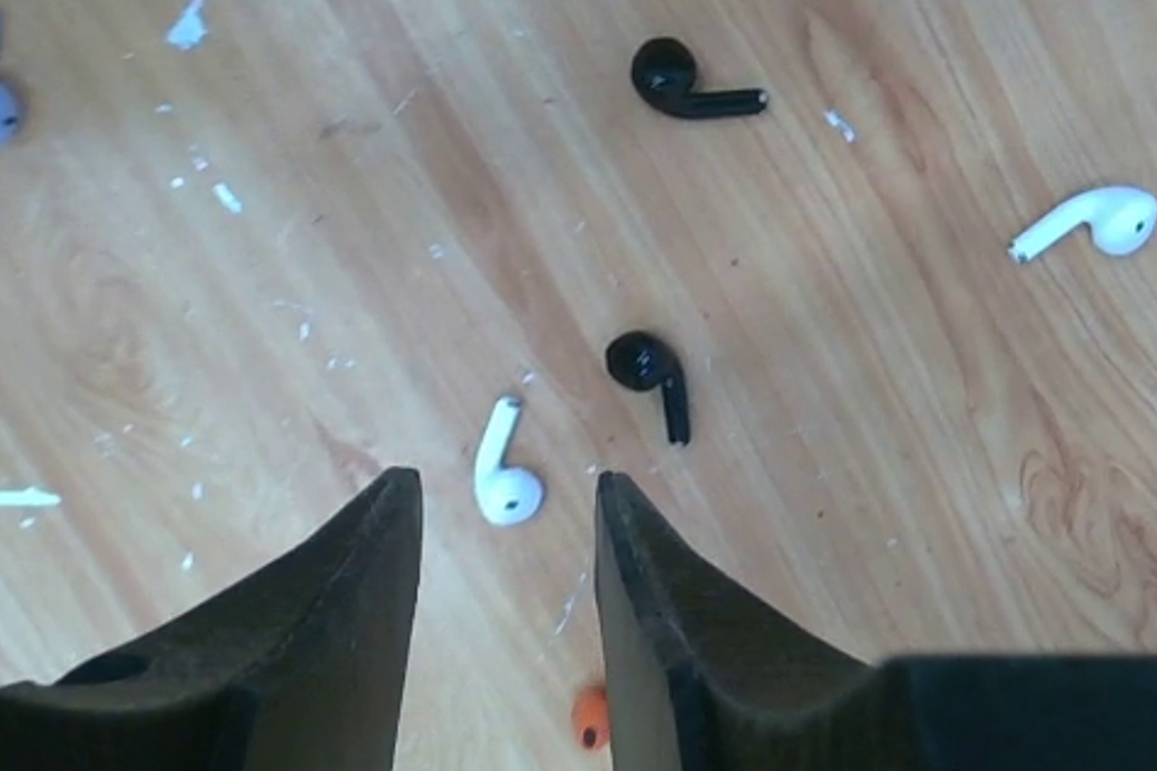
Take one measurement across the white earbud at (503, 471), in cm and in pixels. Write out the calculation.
Physical span ≈ 2.7 cm
Edge pixels: (490, 421), (517, 523)
Apparent span = √((517 - 490)² + (523 - 421)²) = 106 px
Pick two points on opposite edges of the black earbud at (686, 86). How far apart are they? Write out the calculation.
Physical span ≈ 2.8 cm
Edge pixels: (634, 56), (738, 116)
Apparent span = √((738 - 634)² + (116 - 56)²) = 120 px
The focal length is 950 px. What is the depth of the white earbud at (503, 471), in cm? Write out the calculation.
Distance from the camera = focal length × physical span / apparent span = 950 × 2.7 / 106 = 24.2 cm
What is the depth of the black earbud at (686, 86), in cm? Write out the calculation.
Distance from the camera = focal length × physical span / apparent span = 950 × 2.8 / 120 = 22.2 cm
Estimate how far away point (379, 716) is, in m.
0.113
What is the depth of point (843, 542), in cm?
25.1
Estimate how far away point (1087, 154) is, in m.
0.227
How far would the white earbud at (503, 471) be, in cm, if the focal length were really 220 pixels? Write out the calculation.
Distance from the camera = focal length × physical span / apparent span = 220 × 2.7 / 106 = 5.6 cm
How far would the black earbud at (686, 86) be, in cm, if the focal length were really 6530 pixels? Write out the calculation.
Distance from the camera = focal length × physical span / apparent span = 6530 × 2.8 / 120 = 152.4 cm
